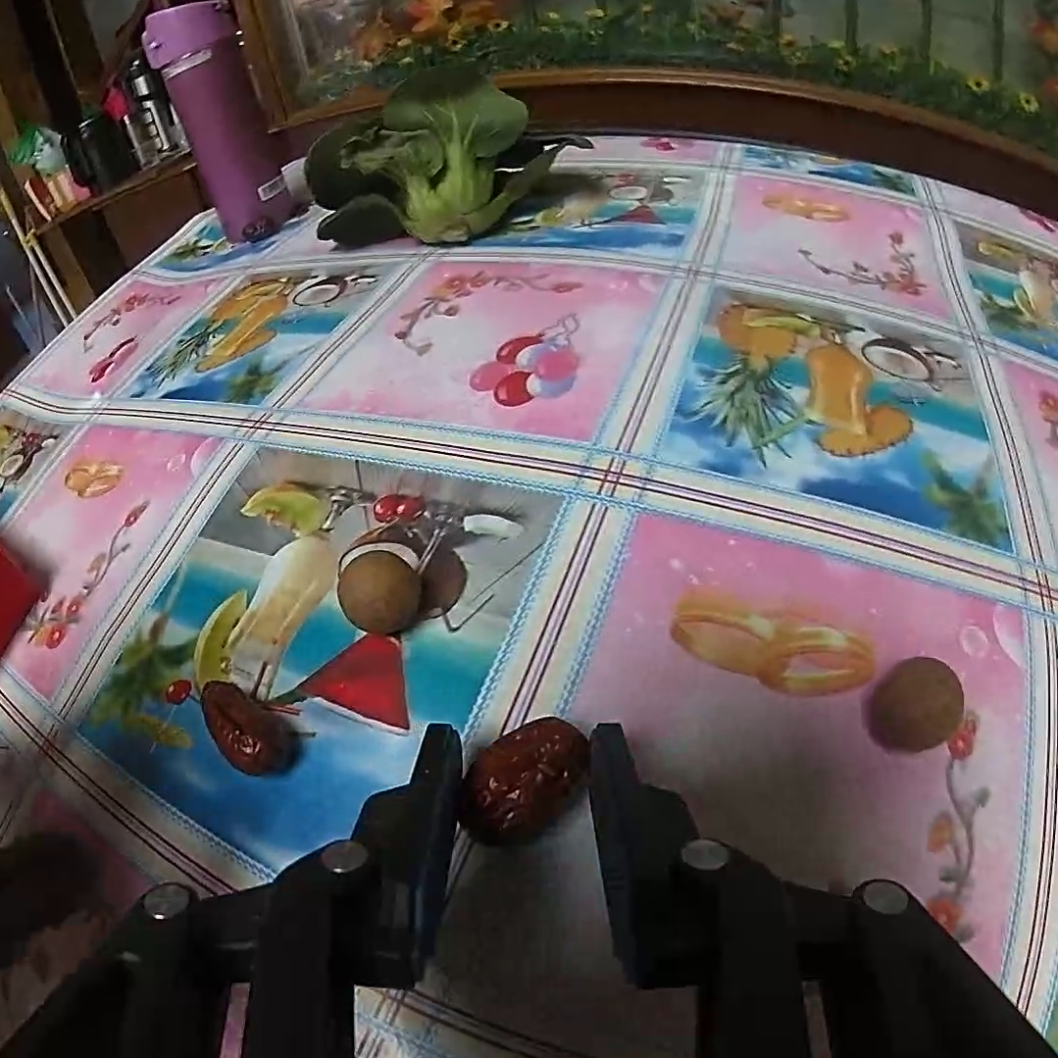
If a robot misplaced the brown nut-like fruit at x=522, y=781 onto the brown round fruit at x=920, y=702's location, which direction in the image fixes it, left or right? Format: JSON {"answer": "left"}
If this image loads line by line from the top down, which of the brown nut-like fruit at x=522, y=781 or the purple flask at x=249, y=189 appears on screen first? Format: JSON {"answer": "the purple flask"}
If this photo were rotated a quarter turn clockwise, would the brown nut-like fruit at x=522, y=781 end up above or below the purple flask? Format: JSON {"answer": "below"}
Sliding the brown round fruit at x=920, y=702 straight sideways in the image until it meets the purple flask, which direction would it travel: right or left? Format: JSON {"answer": "left"}
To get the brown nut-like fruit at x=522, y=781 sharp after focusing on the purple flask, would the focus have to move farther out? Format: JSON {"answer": "no"}
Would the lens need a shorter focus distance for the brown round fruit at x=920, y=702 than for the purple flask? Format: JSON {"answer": "yes"}
